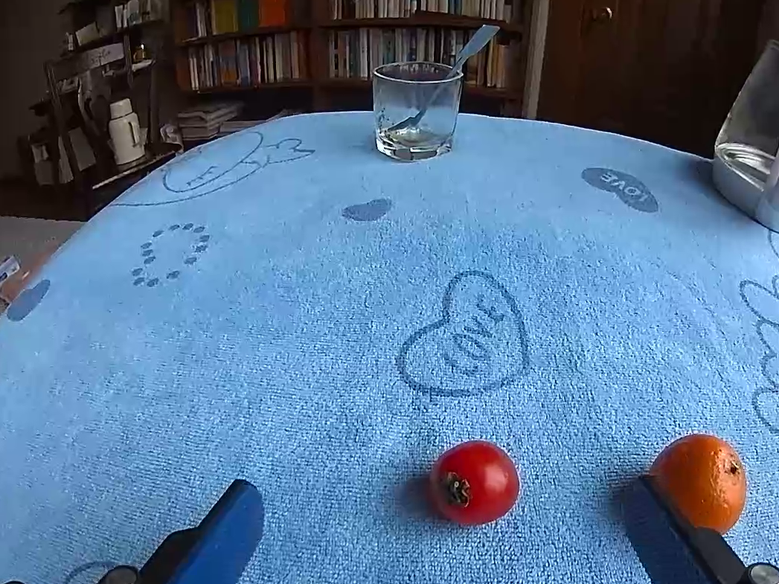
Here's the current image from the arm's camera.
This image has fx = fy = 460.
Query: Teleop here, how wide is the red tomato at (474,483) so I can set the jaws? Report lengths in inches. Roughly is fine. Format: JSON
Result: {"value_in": 1}
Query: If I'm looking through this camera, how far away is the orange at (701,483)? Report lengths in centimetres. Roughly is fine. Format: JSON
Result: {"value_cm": 13}
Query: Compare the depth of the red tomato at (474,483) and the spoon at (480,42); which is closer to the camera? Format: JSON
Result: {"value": "red tomato"}
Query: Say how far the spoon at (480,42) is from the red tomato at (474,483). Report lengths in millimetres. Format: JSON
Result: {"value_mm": 304}
